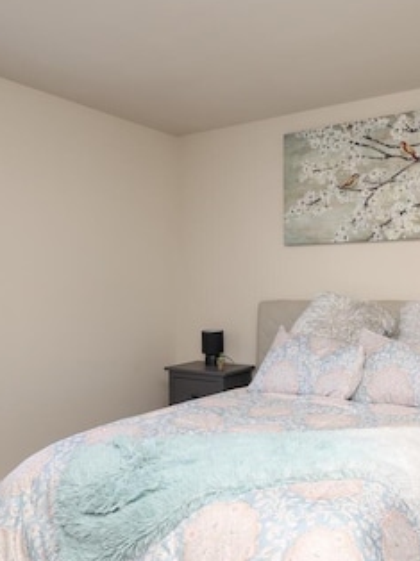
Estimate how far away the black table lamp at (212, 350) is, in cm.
410.2
